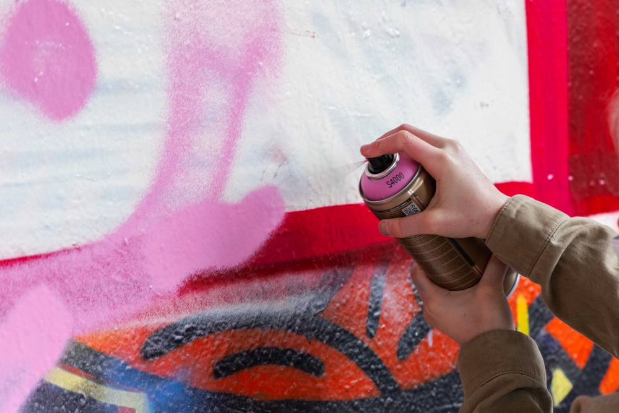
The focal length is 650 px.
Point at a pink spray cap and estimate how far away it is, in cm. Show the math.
Position in the image: (387, 176)
Opposite edges: (362, 191), (415, 160)
Size in pixels = √((415 - 362)² + (191 - 160)²) = 61 px
Actual size ≈ 5.5 cm
Distance = focal length · actual size / size in pixels = 650 · 5.5 / 61 = 58.6 cm
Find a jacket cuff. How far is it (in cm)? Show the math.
Position in the image: (499, 358)
Opposite edges: (458, 365), (539, 352)
Size in pixels = √((539 - 458)² + (365 - 352)²) = 82 px
Actual size ≈ 7.8 cm
Distance = focal length · actual size / size in pixels = 650 · 7.8 / 82 = 61.8 cm
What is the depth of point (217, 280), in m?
0.63
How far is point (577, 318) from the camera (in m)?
0.59
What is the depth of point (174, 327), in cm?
60.6
